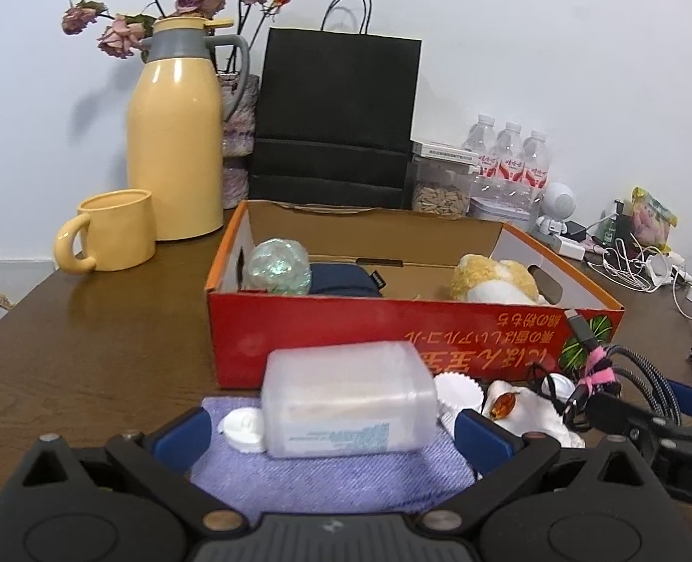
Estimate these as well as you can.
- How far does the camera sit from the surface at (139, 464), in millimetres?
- The estimated depth of the surface at (139, 464) from the camera is 69 millimetres.
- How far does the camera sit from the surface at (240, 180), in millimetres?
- The estimated depth of the surface at (240, 180) from the camera is 611 millimetres.
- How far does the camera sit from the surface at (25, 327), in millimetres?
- The estimated depth of the surface at (25, 327) from the camera is 252 millimetres.
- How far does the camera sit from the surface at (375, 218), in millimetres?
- The estimated depth of the surface at (375, 218) from the camera is 428 millimetres.
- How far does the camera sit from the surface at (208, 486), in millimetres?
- The estimated depth of the surface at (208, 486) from the camera is 153 millimetres.
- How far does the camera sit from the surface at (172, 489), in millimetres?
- The estimated depth of the surface at (172, 489) from the camera is 62 millimetres.
